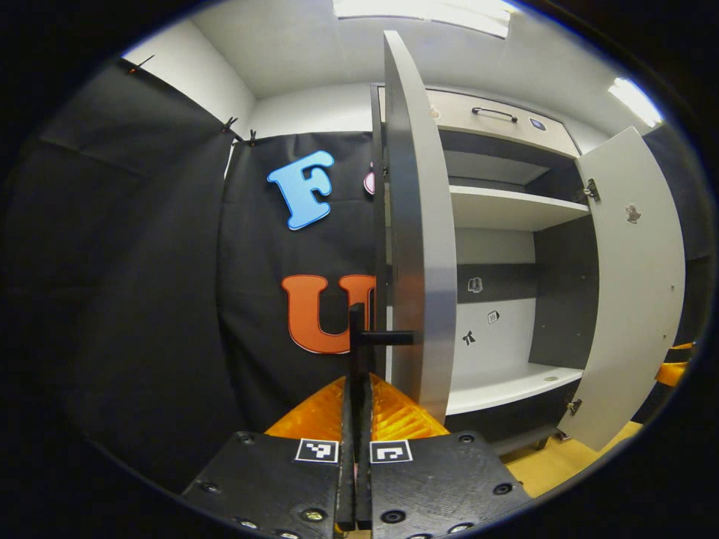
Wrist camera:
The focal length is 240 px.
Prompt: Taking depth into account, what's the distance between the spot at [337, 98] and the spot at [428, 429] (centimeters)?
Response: 172.5

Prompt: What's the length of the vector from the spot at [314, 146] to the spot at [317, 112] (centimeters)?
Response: 65.5

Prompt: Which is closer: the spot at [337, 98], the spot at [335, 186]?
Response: spot at [335, 186]

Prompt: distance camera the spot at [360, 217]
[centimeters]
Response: 79.4

